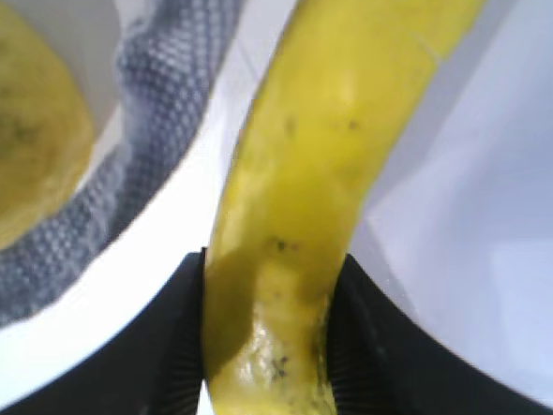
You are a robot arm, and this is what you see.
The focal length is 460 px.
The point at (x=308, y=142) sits 8 cm from the camera.
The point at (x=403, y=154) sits 13 cm from the camera.
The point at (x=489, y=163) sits 13 cm from the camera.
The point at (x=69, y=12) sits 13 cm from the camera.
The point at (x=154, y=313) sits 9 cm from the camera.
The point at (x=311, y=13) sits 8 cm from the camera.
